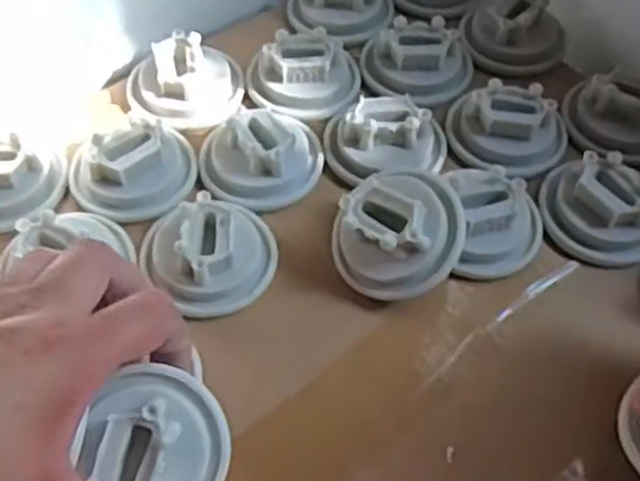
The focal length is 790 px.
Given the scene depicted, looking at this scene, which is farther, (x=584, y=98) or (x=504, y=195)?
(x=584, y=98)

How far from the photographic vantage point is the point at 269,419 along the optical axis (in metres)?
0.342

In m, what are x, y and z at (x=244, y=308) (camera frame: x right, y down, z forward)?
(-0.035, 0.032, 0.373)

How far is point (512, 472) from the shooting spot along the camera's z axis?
332mm

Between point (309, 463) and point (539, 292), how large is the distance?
0.137 metres

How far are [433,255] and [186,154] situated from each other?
0.484 feet

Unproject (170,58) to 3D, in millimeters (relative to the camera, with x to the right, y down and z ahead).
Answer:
(-84, -102, 445)

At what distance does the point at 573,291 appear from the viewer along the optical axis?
38.0 centimetres

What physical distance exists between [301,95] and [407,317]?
146 mm

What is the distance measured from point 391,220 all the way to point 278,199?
66 millimetres

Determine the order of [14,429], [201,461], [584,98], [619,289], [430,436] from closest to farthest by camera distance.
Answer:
[14,429] → [201,461] → [430,436] → [619,289] → [584,98]

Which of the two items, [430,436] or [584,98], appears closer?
[430,436]

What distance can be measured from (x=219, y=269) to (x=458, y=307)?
11.4 centimetres

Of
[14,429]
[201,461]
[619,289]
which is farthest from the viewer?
[619,289]

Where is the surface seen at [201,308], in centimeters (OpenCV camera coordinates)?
(-5.5, 3.2, 36.7)

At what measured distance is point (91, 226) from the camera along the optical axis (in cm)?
38.3

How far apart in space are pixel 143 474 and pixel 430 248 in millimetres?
155

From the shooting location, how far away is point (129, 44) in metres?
0.454

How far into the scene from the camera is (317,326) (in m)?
0.372

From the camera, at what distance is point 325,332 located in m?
0.370

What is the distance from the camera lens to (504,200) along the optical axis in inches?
15.29

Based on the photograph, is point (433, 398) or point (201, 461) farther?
point (433, 398)

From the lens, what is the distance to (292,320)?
1.221 ft
